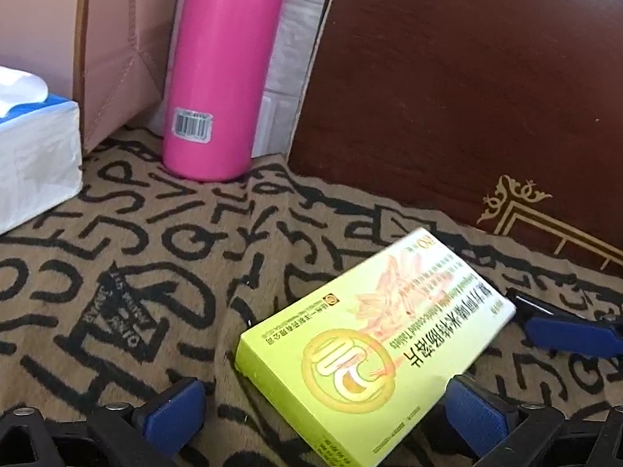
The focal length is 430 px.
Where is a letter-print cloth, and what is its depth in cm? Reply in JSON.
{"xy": [23, 327], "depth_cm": 15.0}
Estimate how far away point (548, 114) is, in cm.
26.7
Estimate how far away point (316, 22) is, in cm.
26.1
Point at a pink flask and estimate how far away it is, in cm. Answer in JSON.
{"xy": [230, 34], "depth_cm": 22.4}
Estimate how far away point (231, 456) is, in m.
0.132
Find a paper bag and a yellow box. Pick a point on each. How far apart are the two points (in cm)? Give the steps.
Paper bag: at (23, 5), depth ≈ 16.7 cm
Yellow box: at (366, 355), depth ≈ 16.0 cm
Offset across the image ≈ 27.4 cm
Depth offset = 16.7 - 16.0 = 0.7 cm
Total distance = √(offset across the image² + depth offset²) = √(27.4² + 0.7²) = 27.4 cm
